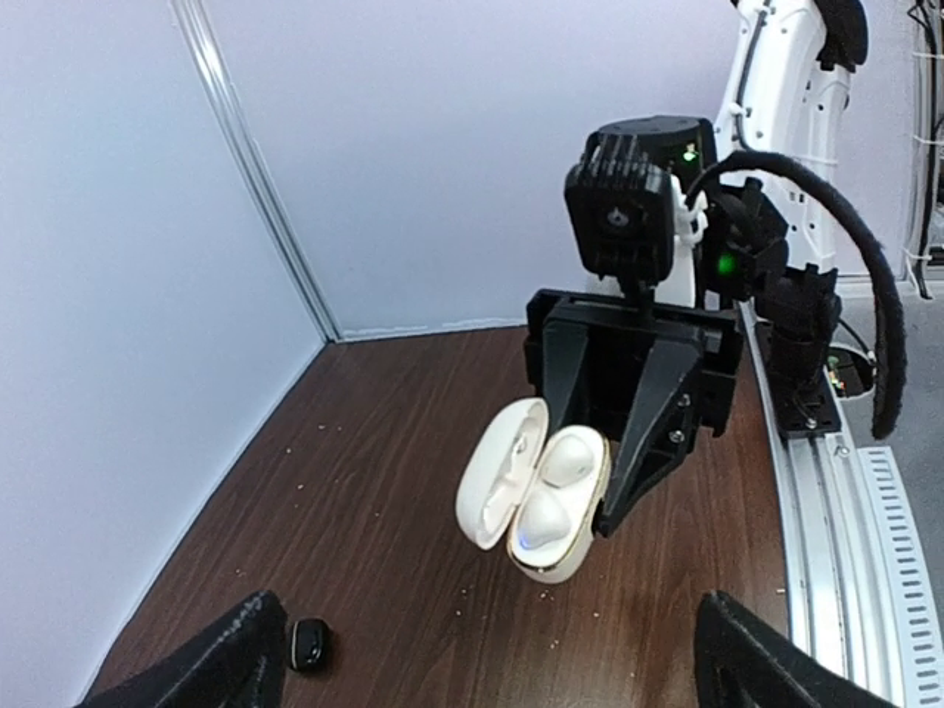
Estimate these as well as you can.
If I wanted my jaws lined up with the white charging case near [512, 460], how far would I slide sideways (cm)? Tell me briefly. Around 0.7 centimeters to the right.
Lateral offset, tool tip to the glossy white earbud near [568, 463] (cm)? Reply in plain English. For the glossy white earbud near [568, 463]: 2.6 centimeters to the right.
Along the approach vector, what's the offset from the TCP to the white charging case (cm)? Tell me briefly. Roughly 7.0 centimeters ahead of the tips.
Determine the axial distance between the fingertips and the glossy white earbud near [568, 463]. Use cm. Tell me briefly. Around 7.1 centimeters forward.
